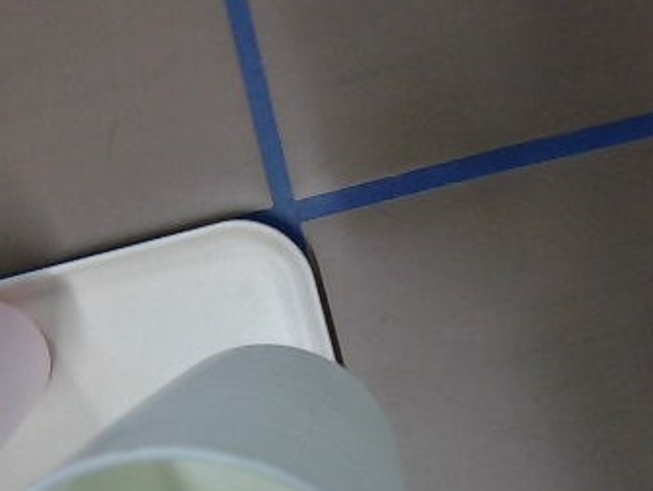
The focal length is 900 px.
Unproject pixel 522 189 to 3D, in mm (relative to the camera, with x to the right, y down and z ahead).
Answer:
(87, -25, 399)

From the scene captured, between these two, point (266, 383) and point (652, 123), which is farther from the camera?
point (652, 123)

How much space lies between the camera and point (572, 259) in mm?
402

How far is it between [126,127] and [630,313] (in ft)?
0.796

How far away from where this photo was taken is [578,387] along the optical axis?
411 mm

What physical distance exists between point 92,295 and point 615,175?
24.4 centimetres

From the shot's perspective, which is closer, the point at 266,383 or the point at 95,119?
the point at 266,383

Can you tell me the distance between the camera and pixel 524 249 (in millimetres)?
403

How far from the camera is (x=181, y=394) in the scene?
0.170m

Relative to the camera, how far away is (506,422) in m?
0.416

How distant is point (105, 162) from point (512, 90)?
18.4 cm

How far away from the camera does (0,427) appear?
13.96 inches

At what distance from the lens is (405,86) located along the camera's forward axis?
1.301 feet

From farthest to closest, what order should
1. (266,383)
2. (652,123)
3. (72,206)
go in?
(72,206) > (652,123) > (266,383)

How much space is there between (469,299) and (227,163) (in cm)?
12.6

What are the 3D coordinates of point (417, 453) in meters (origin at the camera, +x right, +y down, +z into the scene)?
(0.043, 0.098, 0.421)

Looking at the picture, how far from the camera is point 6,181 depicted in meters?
0.417

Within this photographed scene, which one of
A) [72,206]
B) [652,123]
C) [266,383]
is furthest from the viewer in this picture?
[72,206]

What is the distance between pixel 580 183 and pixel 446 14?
9.4 cm

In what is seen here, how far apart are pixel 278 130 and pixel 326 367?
0.220 m

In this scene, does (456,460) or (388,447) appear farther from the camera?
(456,460)

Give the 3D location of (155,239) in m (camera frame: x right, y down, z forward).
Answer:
(-0.078, -0.002, 0.416)

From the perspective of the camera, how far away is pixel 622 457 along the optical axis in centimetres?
41.4
